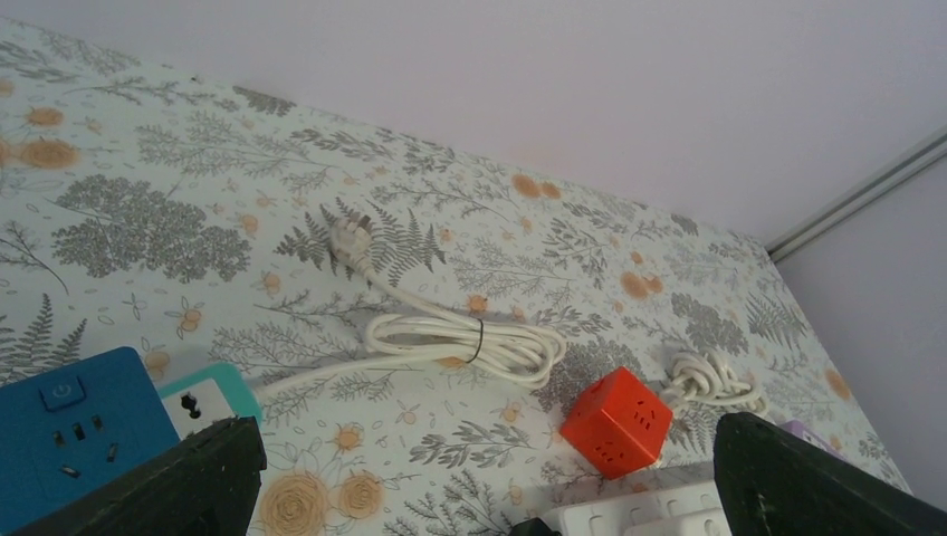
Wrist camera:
The arm brings its fingertips to the white power strip at column 610, row 514 by translating the gripper 10 centimetres right, 25 centimetres down and 18 centimetres forward.
The fingertips would draw level with the dark blue cube adapter after a forward move of 8 centimetres.
Measured sideways from the fingers, the position of the dark blue cube adapter is 16 centimetres left.
